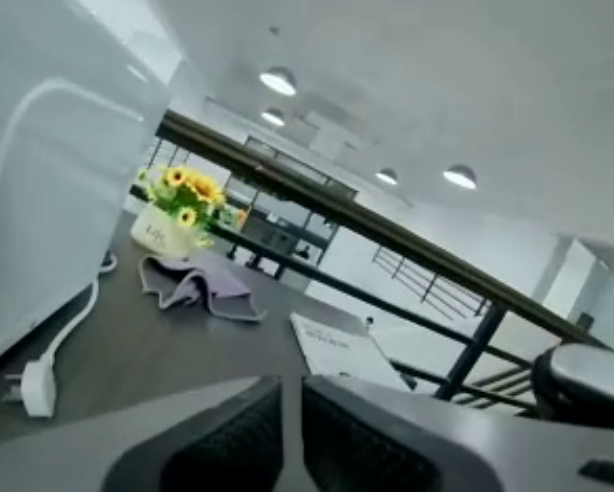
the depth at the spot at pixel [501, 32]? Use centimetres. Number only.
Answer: 252.4
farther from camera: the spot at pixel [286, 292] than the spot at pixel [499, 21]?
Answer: Nope
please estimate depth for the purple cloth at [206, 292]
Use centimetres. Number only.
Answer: 44.8
